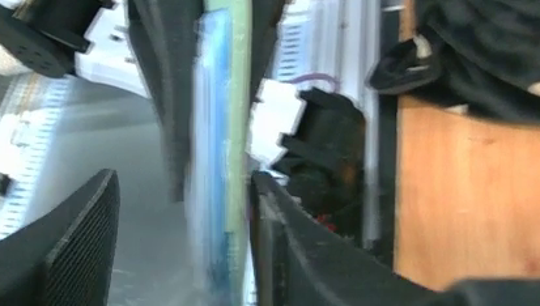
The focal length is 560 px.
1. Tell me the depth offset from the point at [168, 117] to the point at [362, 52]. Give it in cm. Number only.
52.9
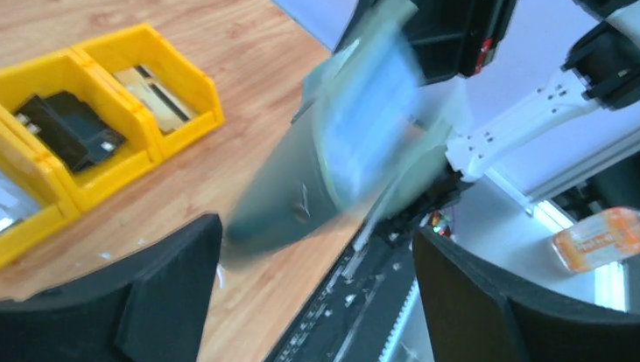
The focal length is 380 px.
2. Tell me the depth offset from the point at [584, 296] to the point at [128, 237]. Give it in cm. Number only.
-33.1
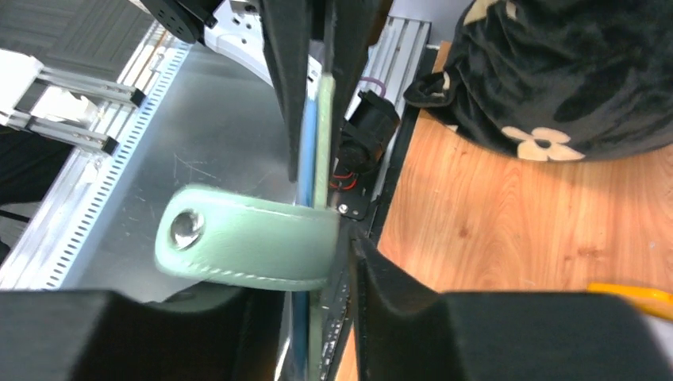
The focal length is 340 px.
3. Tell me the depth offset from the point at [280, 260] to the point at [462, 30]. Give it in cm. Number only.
39.5
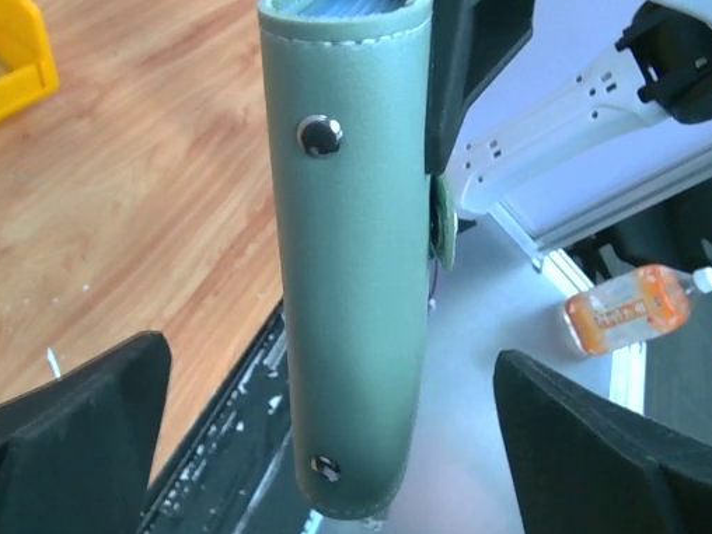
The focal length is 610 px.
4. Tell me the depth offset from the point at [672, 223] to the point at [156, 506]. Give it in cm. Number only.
-214.2
